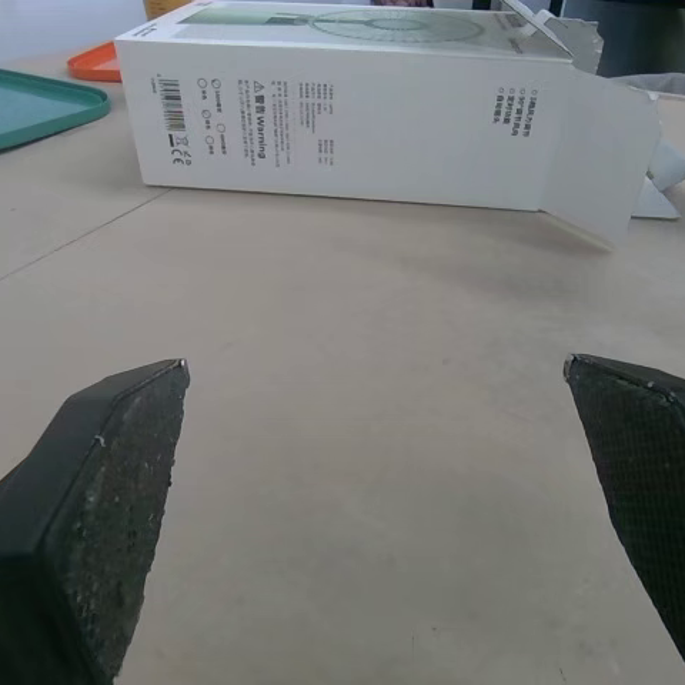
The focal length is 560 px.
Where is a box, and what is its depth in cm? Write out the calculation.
Pixel: (338, 100)
Opposite edges: (121, 68), (657, 141)
Span in pixels = sqrt((657 - 121)^2 + (141 - 68)^2) = 541 px
True span ≈ 27.8 cm
Depth = focal length * true span / span in pixels = 560 * 27.8 / 541 = 28.8 cm
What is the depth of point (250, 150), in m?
0.323
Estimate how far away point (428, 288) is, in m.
0.263
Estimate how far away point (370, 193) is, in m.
0.336
